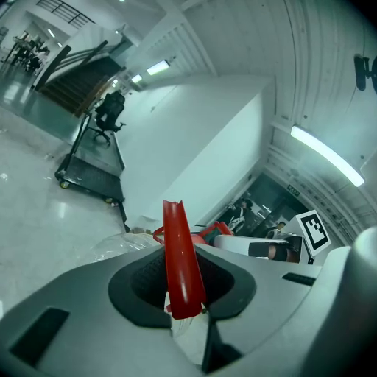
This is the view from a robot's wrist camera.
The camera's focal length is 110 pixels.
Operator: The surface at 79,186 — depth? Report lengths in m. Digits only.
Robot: 0.93
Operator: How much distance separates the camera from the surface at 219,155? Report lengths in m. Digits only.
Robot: 1.32
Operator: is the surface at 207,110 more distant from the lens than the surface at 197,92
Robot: No.
